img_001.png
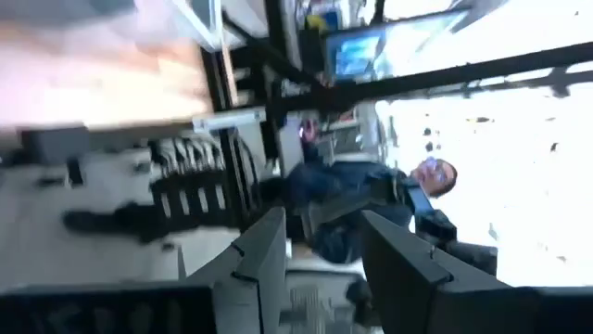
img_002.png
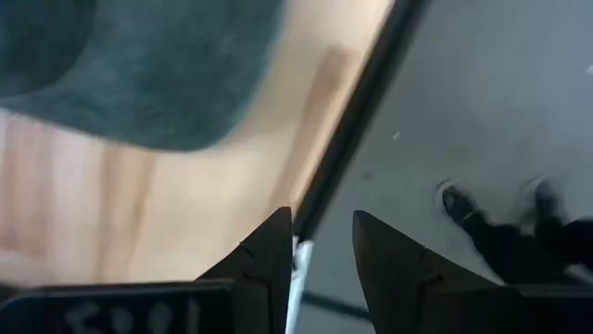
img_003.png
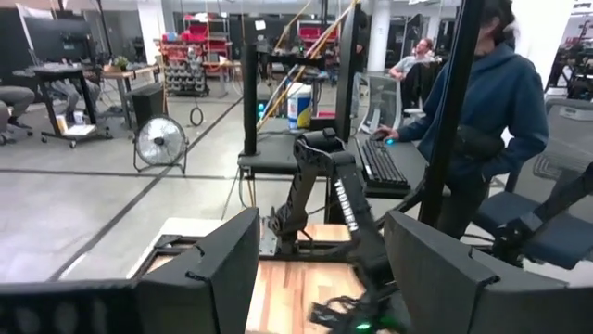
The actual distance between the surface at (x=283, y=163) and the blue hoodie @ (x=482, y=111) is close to 794mm.
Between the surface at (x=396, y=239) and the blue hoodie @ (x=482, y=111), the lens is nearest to the surface at (x=396, y=239).
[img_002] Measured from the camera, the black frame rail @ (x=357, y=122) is 204mm away.
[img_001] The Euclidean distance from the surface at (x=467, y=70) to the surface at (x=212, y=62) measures 504mm.
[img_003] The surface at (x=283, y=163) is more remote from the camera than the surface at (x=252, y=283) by 997mm.
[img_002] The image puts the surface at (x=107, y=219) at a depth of 216mm.
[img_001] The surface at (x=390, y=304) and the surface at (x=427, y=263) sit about 20mm from each other.
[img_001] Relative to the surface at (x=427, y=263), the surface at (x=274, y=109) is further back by 561mm.
